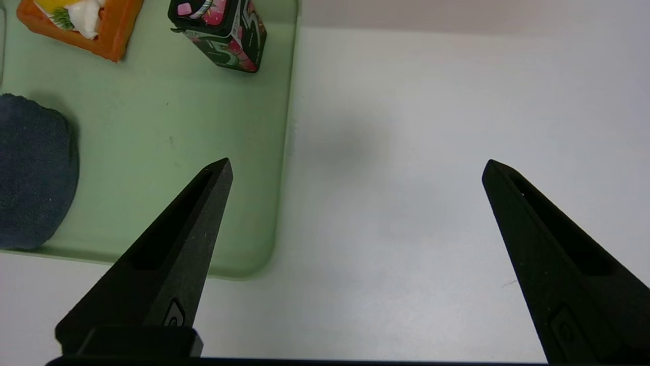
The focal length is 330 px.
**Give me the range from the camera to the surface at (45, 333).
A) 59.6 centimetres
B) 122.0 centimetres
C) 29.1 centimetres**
C

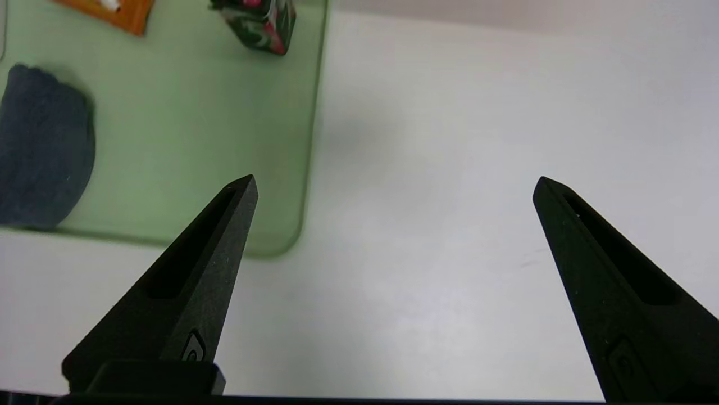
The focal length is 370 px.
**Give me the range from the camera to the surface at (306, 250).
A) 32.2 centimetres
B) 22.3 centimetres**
A

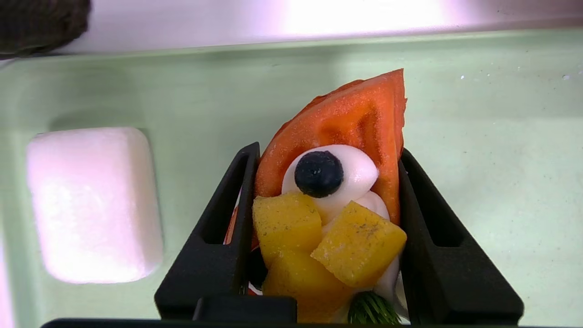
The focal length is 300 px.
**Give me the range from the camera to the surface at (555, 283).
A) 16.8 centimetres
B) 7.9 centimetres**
A

